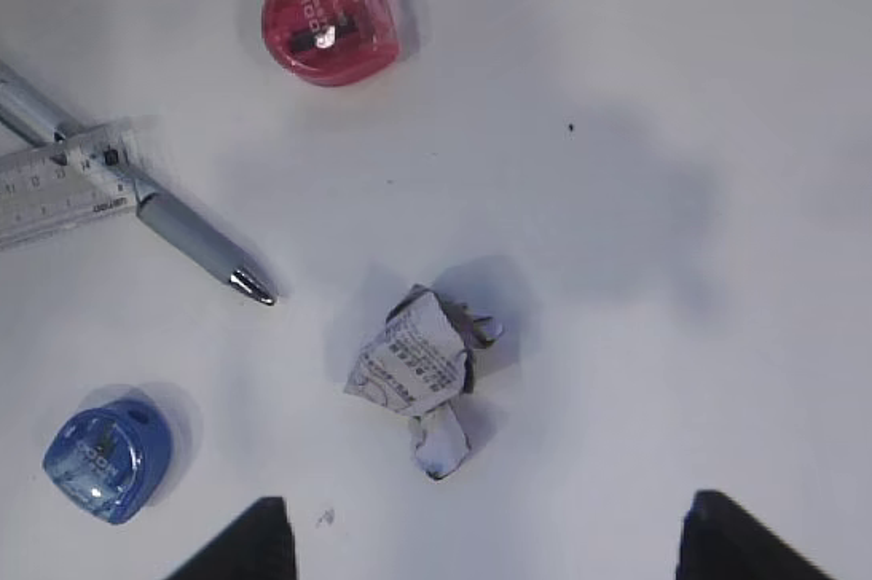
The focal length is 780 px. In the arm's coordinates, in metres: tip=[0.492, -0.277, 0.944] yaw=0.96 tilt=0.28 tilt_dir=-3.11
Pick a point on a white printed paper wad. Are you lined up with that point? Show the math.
White printed paper wad: pixel (416, 373)
Where the gripper would land: (547, 334)
Gap right in the picture ≈ -0.041 m
Gap up in the picture ≈ -0.011 m
Picture right, in the arm's axes = (cos(yaw), sin(yaw)) = (cos(0.96), sin(0.96)) = (0.574, 0.819)
Picture up, in the arm's axes = (-sin(yaw), cos(yaw)) = (-0.819, 0.574)
Move = gap right · picture right + gap up · picture up = -0.041 · (0.574, 0.819) + (-0.011) · (-0.819, 0.574) = (-0.015, -0.040) m
Goal = tip + move = (0.492, -0.277) + (-0.015, -0.040) = (0.477, -0.317) m
Length of the move = √((-0.015)² + (-0.040)²) = 0.043 m
Lined up (within 0.02 m)? 0.043 ≥ 0.02, so no
